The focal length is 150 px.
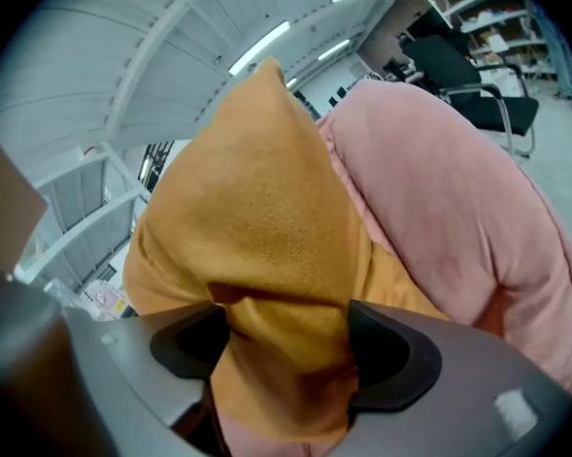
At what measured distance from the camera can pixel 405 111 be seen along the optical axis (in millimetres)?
97

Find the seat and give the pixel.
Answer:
(454, 211)

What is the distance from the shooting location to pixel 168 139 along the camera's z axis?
202.0 cm

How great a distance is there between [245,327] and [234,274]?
0.100 feet

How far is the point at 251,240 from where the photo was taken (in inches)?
2.72

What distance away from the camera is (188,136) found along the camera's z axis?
2.51 meters

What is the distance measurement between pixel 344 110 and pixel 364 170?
9.9 cm

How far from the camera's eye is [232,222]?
70mm

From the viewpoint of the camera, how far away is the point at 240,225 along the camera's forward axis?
70mm

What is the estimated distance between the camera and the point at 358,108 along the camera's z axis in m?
0.15

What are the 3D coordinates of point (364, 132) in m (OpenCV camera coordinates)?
(0.098, -0.120, 0.151)

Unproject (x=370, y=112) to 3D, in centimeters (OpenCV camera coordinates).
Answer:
(10.0, -14.0, 13.3)

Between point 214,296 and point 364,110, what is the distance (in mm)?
241

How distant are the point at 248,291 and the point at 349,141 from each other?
21.8 cm

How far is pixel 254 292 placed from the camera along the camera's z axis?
7.0 cm

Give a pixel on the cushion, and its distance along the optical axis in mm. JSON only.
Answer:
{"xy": [260, 201], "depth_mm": 68}
